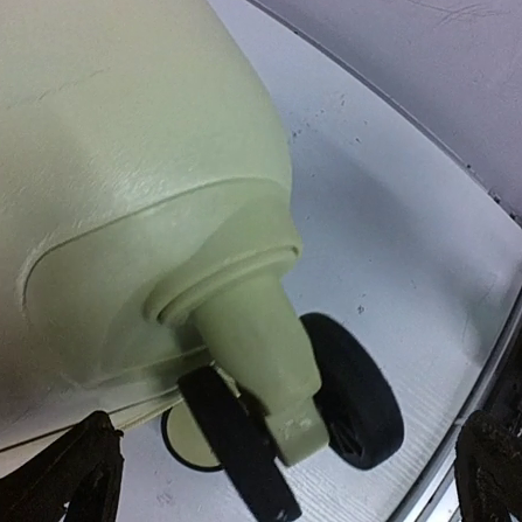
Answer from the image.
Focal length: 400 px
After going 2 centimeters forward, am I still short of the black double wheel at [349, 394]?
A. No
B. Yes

A

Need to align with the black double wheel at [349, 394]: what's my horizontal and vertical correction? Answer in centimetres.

right: 1.6 centimeters, up: 0.8 centimeters

